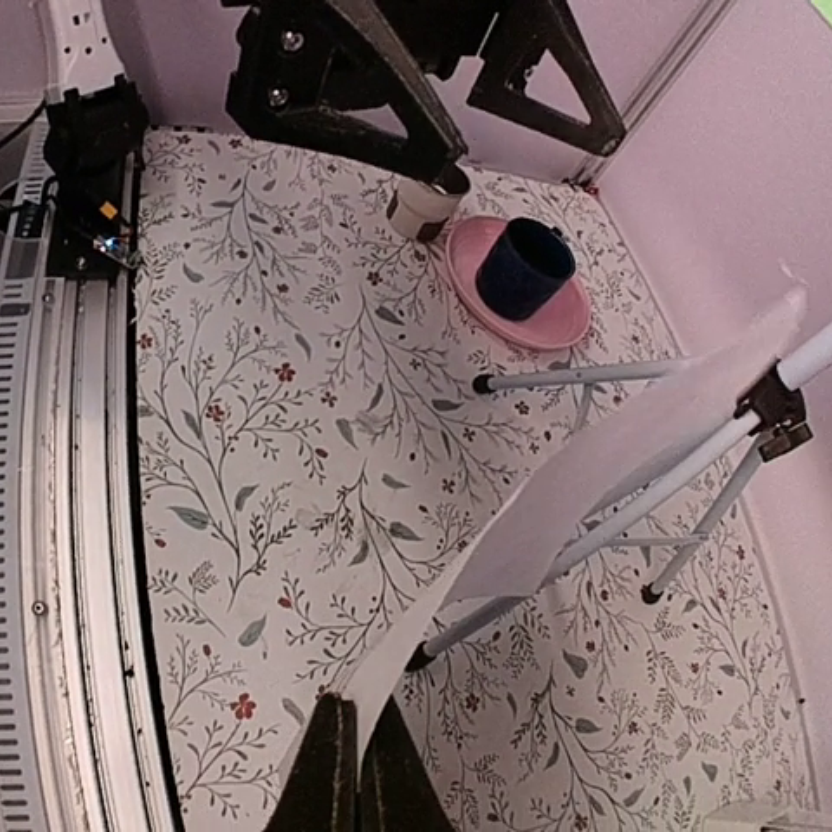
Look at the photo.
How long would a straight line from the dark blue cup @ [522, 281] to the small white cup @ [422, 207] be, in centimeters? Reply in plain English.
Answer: The straight-line distance between the dark blue cup @ [522, 281] and the small white cup @ [422, 207] is 13.9 centimeters.
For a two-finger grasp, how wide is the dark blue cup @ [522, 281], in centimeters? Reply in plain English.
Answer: A gripper closing on the dark blue cup @ [522, 281] needs an opening of about 8.3 centimeters.
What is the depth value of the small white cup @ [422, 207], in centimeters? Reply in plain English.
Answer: Looking through the camera, the small white cup @ [422, 207] is about 62.3 centimeters away.
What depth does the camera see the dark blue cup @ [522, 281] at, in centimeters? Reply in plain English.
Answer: The dark blue cup @ [522, 281] sits 59.2 centimeters from the camera.
